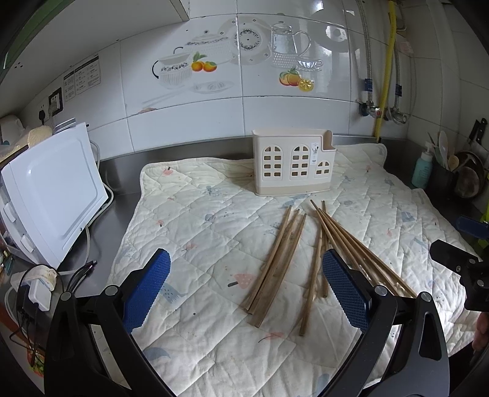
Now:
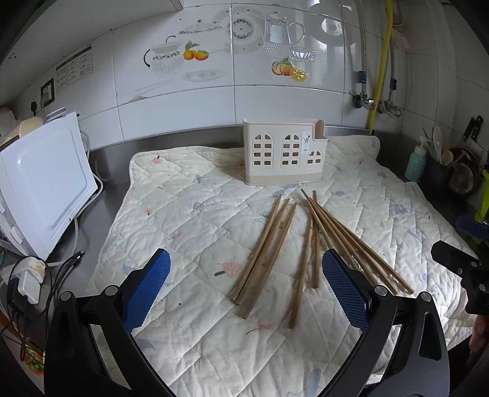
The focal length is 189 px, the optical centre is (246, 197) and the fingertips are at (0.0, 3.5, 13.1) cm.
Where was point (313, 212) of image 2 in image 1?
[322, 222]
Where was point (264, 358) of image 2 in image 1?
[276, 364]
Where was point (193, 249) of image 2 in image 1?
[206, 261]
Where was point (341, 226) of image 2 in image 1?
[348, 235]
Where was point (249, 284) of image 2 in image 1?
[261, 294]
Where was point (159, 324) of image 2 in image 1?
[174, 333]
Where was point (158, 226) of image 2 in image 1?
[170, 237]
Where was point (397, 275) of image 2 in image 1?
[403, 283]
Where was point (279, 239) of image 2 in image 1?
[290, 250]
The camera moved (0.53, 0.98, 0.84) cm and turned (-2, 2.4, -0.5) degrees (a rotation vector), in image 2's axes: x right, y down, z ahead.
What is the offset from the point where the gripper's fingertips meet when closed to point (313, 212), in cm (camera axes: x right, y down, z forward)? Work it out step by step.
Same point in image 1: (322, 222)
Lens distortion: small
Corrected for the turn = (322, 222) rotated by (2, -2.4, 0.5) degrees = (312, 216)
Disparity in y = 216 - 212 = 4 px, too small to triangulate
Estimated depth ≈ 32.2 cm
Right of the camera ≈ 12.0 cm
Down from the camera ≈ 2.6 cm
Offset = (right, down, depth) - fingertips = (12.0, 2.6, 32.2) - (0.0, 3.5, 13.1) = (12.0, -0.9, 19.1) cm
Between the fingers? no
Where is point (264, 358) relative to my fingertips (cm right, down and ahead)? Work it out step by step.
Same point in image 1: (276, 364)
Lens distortion: too large to triangulate
Estimated depth ≈ 13.9 cm
Right of the camera ≈ 1.9 cm
Down from the camera ≈ 16.3 cm
Offset = (right, down, depth) - fingertips = (1.9, 16.3, 13.9) - (0.0, 3.5, 13.1) = (1.9, 12.8, 0.8) cm
Between the fingers? no
